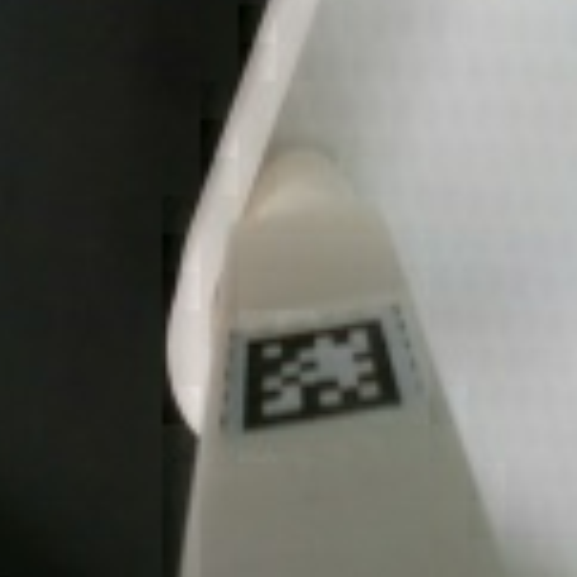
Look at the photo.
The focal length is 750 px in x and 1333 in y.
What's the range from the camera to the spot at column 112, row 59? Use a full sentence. In camera coordinates, the spot at column 112, row 59 has a depth of 0.183 m.
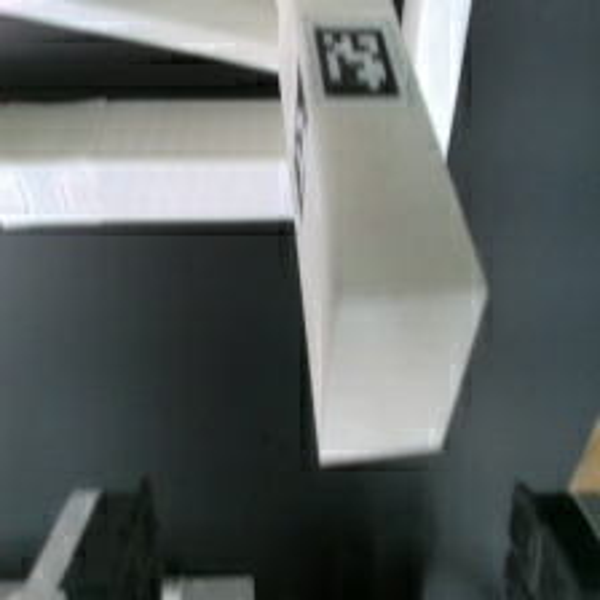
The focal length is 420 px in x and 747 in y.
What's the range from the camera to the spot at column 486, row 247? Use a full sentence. In camera coordinates, the spot at column 486, row 247 has a depth of 0.270 m.
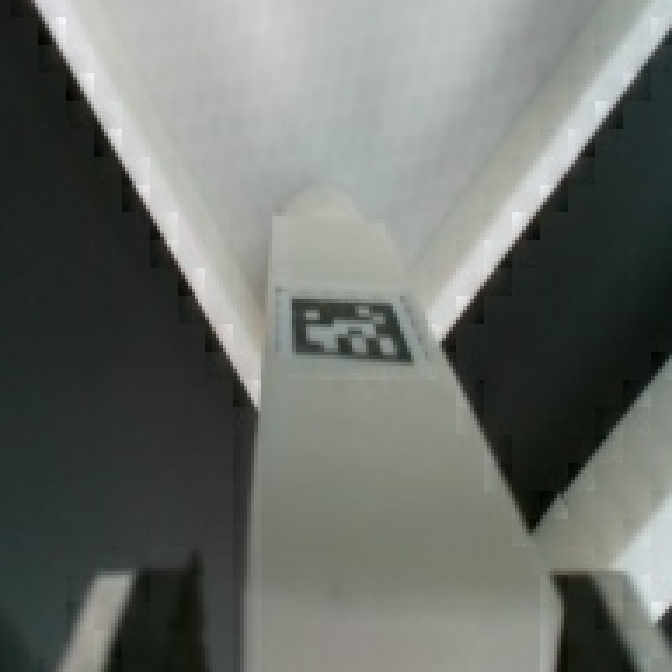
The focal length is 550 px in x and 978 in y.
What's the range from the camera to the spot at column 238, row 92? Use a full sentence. In camera coordinates, the spot at column 238, row 92 has a depth of 0.167 m.
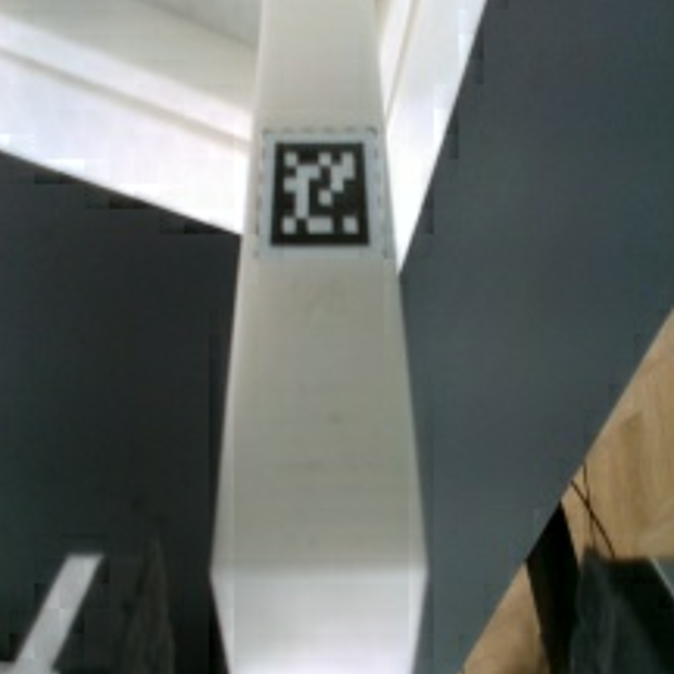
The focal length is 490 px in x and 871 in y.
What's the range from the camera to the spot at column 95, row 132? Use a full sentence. In camera coordinates, the spot at column 95, row 132 has a depth of 0.167 m.
